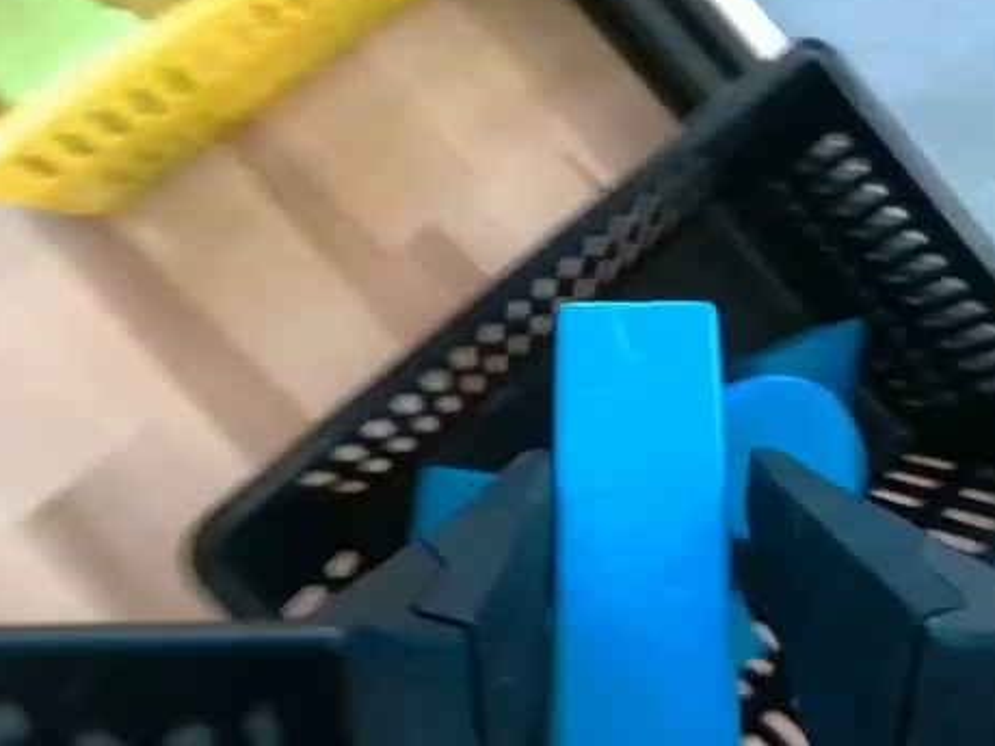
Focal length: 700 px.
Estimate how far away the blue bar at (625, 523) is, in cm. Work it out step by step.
Real size ≈ 2.2 cm
Edge pixels: (556, 523), (725, 523)
Apparent size = 725 - 556 = 169 px
Distance from the camera = focal length × real size / apparent size = 700 × 2.2 / 169 = 9.1 cm
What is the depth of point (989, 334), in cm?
15.8
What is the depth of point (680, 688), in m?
0.088
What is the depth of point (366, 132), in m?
0.178
